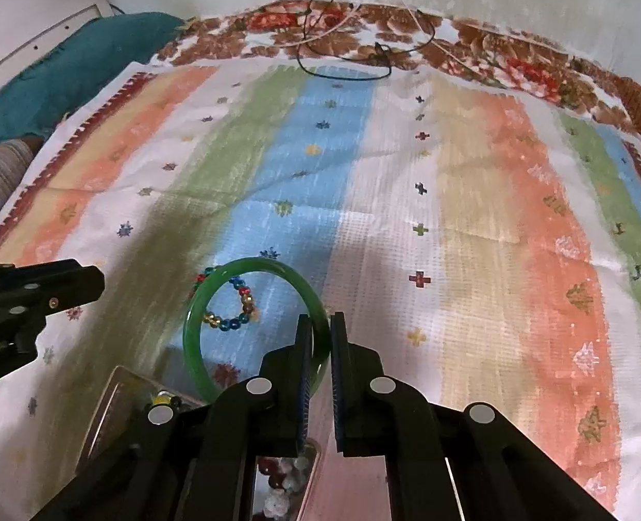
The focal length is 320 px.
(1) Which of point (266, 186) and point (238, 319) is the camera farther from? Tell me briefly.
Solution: Point (266, 186) is more distant.
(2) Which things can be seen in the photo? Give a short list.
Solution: Green bangle, beaded bracelet, clear box with beads, black cord, teal cushion, striped cloth, floral fabric, black gripper
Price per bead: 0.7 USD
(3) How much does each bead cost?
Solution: Each bead costs 0.7 USD.
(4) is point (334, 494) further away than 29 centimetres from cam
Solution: no
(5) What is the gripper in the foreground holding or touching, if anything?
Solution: A green ring-shaped bangle
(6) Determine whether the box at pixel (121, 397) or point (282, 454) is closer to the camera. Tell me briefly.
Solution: Closer: point (282, 454)
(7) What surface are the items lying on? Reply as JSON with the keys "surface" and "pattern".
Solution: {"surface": "cloth", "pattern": "coloured stripes with small motifs"}
